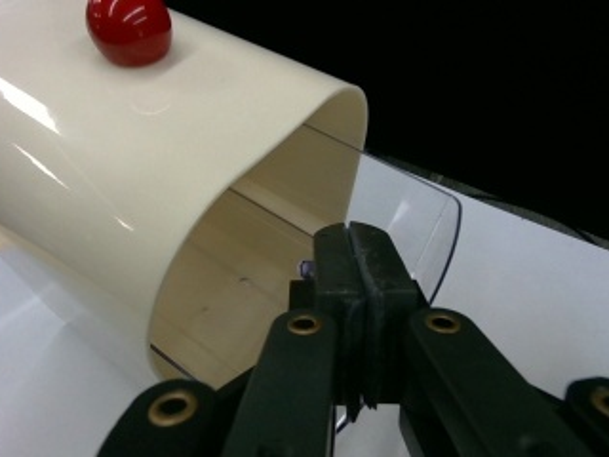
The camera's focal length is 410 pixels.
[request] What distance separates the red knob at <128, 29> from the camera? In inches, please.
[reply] 4.9 inches
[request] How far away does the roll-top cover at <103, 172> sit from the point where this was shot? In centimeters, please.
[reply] 11.8 centimeters
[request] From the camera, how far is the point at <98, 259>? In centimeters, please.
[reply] 11.9 centimeters
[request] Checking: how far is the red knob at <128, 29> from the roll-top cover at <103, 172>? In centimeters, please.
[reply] 4.5 centimeters
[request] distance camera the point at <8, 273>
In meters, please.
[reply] 0.330 meters
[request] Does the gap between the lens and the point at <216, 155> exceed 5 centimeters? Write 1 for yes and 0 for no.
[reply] 1
